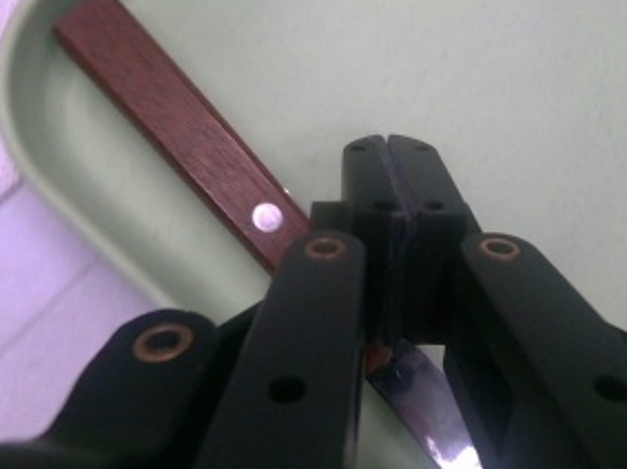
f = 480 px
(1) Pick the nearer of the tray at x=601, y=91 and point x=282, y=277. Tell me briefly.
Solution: Pretty sure it's point x=282, y=277.
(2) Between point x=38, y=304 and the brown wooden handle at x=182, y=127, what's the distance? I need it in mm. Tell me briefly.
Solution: I get 50 mm.
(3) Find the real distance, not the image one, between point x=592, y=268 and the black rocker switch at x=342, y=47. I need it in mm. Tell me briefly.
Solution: I can't see the black rocker switch here.
